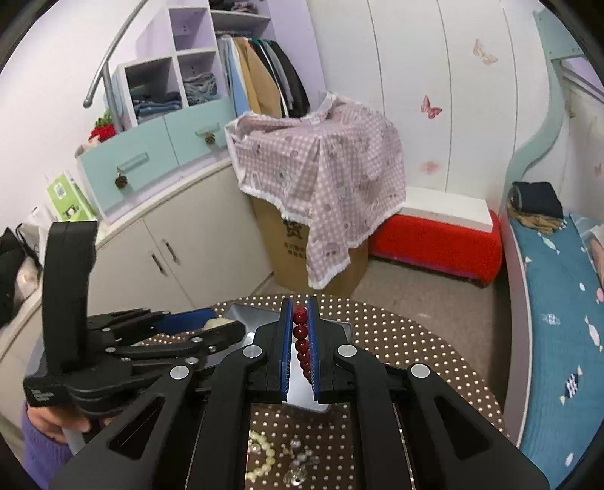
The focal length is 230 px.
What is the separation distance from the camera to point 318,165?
0.732 metres

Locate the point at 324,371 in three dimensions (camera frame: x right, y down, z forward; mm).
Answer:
(9, 40, 70)

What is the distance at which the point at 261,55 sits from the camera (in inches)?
35.40

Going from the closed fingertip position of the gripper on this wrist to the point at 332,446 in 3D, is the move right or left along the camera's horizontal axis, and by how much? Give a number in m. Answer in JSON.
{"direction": "right", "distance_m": 0.034}

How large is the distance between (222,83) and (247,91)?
0.494ft

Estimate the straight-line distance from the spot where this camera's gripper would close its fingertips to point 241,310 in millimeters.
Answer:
152

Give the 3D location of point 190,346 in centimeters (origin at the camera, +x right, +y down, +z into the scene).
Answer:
(-6.7, 6.0, 12.7)

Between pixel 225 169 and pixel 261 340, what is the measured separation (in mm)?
977

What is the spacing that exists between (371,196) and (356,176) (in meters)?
0.185

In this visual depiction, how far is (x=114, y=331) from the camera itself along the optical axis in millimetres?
129

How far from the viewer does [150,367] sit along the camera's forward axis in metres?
0.097

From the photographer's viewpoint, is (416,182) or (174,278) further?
(416,182)

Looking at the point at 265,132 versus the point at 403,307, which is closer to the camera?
the point at 265,132

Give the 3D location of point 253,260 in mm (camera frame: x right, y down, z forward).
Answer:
(-236, 48, 1235)

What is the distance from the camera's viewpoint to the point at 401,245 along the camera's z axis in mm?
1205

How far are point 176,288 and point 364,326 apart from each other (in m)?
0.822

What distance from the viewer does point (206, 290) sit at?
100.6cm

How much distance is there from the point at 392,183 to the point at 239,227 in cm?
80.0

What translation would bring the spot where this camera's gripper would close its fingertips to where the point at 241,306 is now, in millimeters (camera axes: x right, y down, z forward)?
(-66, 27, 133)

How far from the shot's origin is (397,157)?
1099 millimetres

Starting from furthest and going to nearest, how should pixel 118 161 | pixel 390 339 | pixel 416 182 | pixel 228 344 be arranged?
1. pixel 416 182
2. pixel 118 161
3. pixel 390 339
4. pixel 228 344

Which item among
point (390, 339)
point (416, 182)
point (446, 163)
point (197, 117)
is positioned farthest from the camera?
point (416, 182)

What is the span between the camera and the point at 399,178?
112.2 centimetres

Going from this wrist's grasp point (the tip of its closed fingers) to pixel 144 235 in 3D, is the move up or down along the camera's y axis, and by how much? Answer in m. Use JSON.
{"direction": "up", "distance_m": 0.096}

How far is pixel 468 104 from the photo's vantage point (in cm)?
80.5

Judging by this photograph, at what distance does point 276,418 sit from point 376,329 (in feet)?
0.539

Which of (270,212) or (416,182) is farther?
(416,182)
